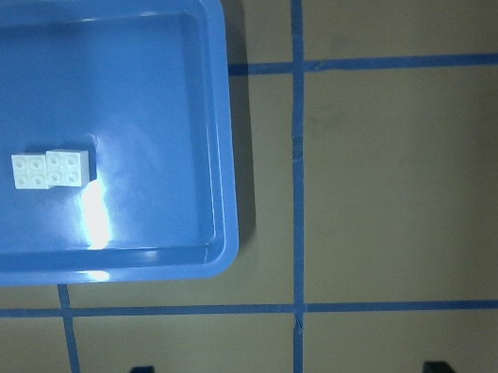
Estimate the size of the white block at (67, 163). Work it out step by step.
Actual size ≈ 3.3 cm
Opposite edges: (67, 150), (67, 186)
Apparent size = 186 − 150 = 36 px
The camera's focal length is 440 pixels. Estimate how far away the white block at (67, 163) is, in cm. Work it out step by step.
Depth = focal length × actual size ÷ apparent size = 440 × 3.3 ÷ 36 = 40.3 cm
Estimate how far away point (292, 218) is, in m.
0.43
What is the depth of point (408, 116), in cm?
40.3
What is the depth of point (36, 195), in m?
0.43
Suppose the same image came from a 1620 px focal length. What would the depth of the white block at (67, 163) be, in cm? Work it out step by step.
Depth = focal length × actual size ÷ apparent size = 1620 × 3.3 ÷ 36 = 148.5 cm
